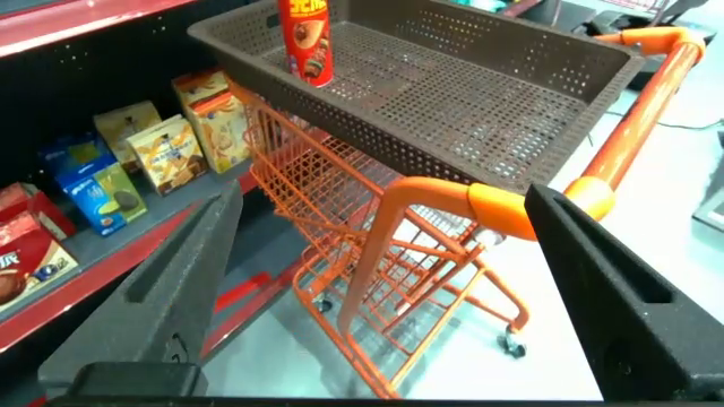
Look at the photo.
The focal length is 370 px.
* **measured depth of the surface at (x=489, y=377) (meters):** 1.046
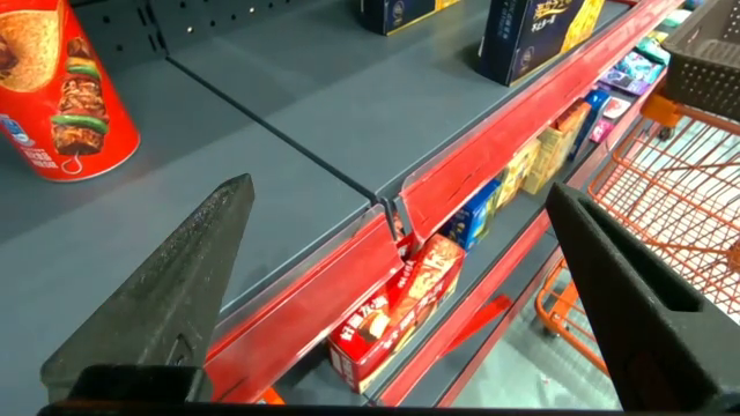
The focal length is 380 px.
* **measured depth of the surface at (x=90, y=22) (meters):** 0.308
